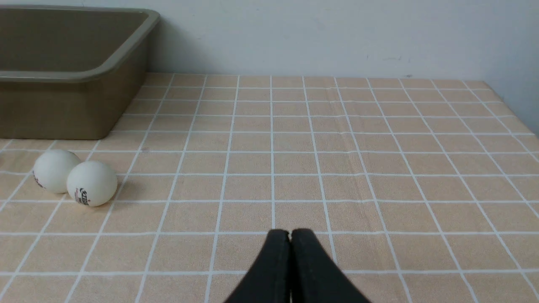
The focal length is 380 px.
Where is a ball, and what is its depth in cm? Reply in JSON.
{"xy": [92, 181], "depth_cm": 32.3}
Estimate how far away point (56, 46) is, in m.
0.534
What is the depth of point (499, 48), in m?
0.544
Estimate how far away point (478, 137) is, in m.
0.447
